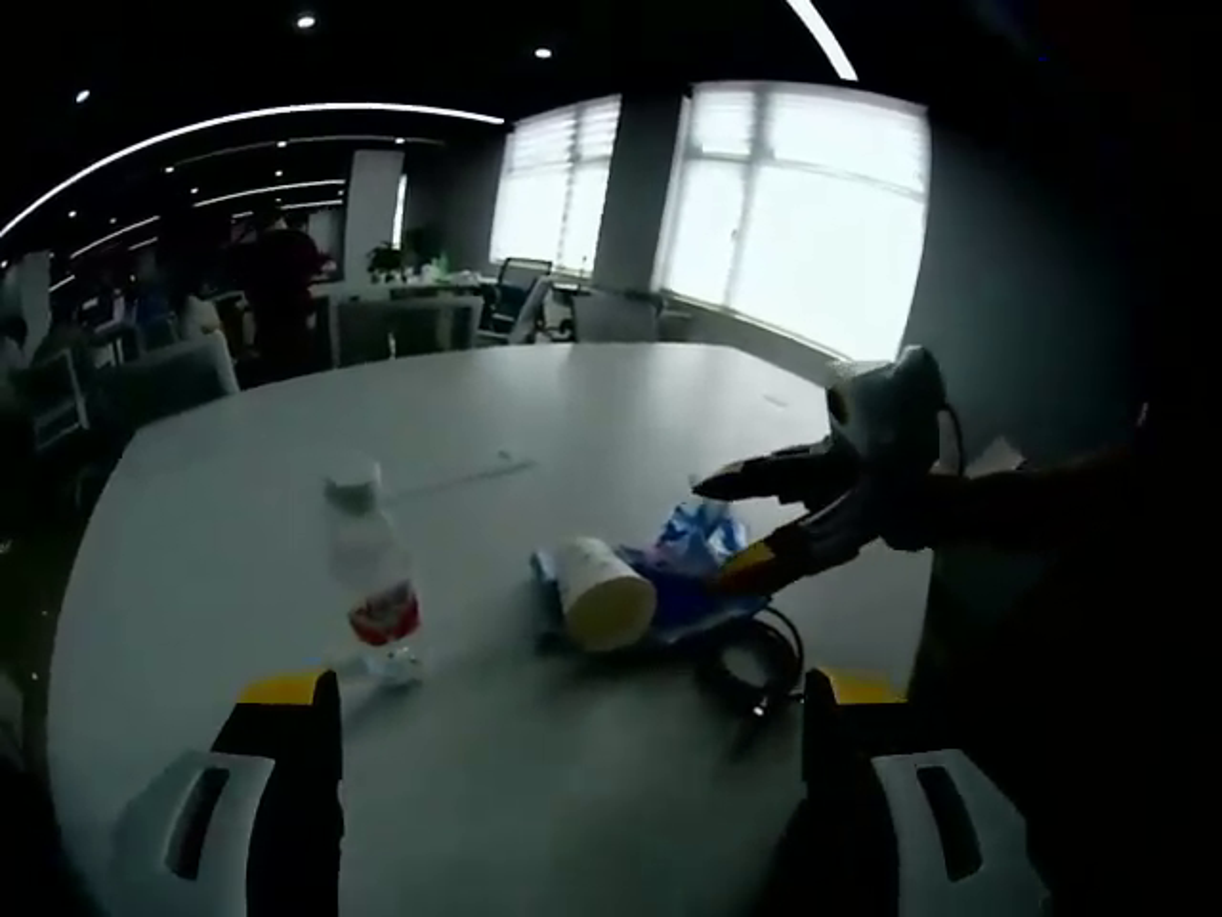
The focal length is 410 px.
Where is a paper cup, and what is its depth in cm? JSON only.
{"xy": [608, 602], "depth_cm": 29.2}
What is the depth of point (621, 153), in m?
2.483
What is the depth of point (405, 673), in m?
0.265
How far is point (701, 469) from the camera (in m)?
0.594
